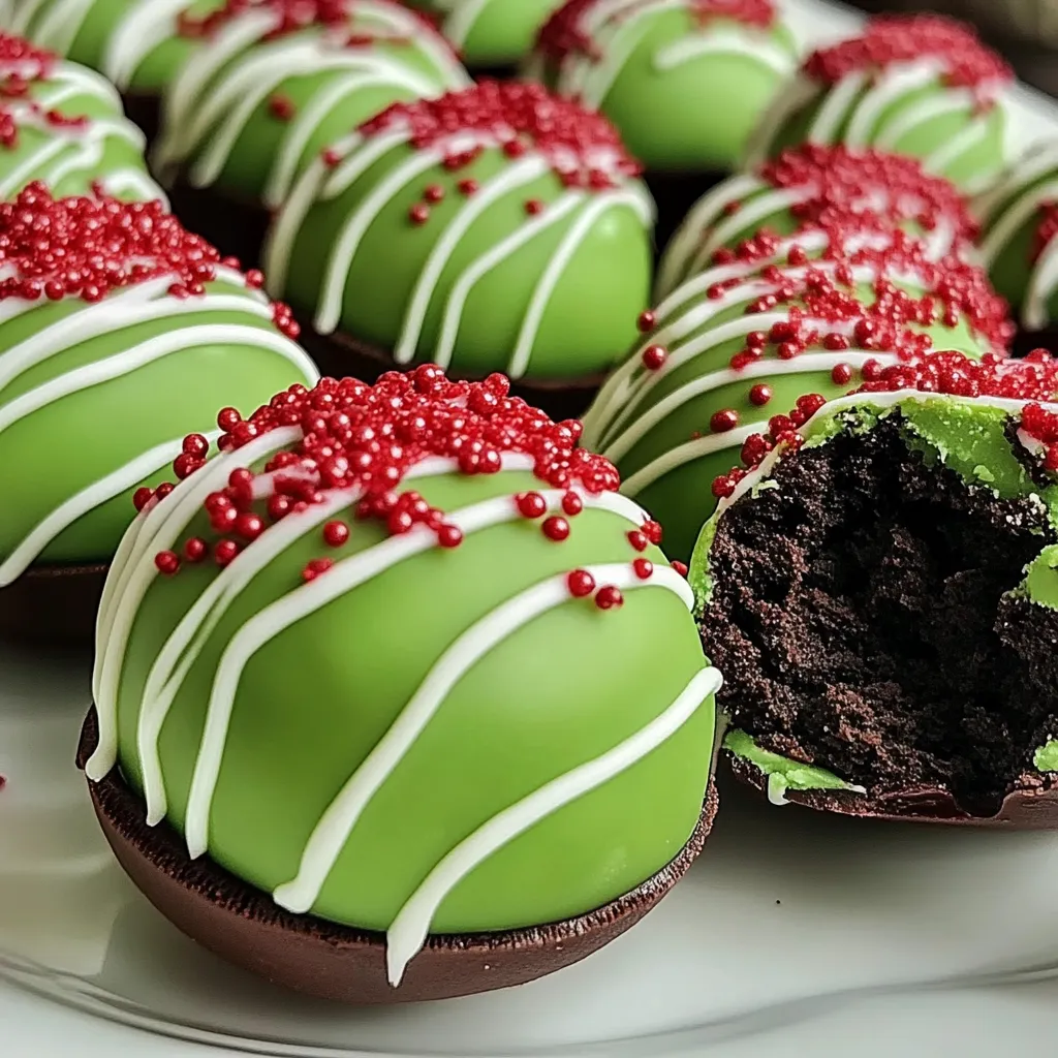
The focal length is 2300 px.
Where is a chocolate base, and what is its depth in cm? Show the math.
Position in the image: (332, 942)
Endpoints: (125, 869), (622, 932)
Span in the image = √((622 − 125)² + (932 − 869)²) = 501 px
Physical span ≈ 3.8 cm
Depth = focal length × physical span / span in the image = 2300 × 3.8 / 501 = 17.4 cm
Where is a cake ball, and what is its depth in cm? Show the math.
Position in the image: (400, 693)
Endpoints: (183, 481), (627, 926)
Span in the image = √((627 − 183)² + (926 − 481)²) = 629 px
Physical span ≈ 4.6 cm
Depth = focal length × physical span / span in the image = 2300 × 4.6 / 629 = 16.8 cm
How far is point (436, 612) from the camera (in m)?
0.17
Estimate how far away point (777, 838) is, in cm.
20.3
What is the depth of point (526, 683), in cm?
16.8
